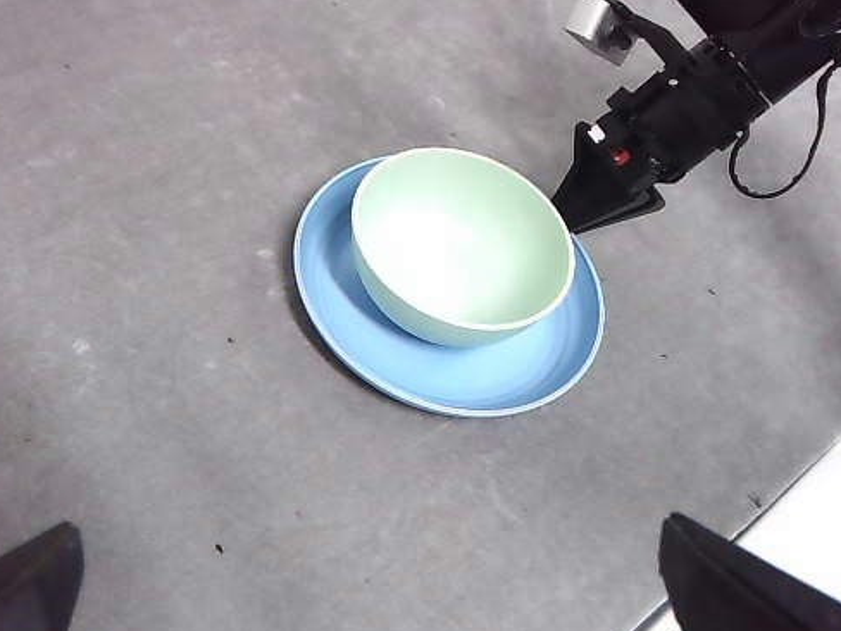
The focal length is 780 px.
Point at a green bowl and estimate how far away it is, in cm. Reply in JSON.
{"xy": [462, 249], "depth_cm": 52.6}
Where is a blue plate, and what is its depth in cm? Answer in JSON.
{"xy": [512, 376], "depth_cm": 47.4}
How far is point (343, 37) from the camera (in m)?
0.62
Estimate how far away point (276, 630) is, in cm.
37.1
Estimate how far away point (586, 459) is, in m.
0.47
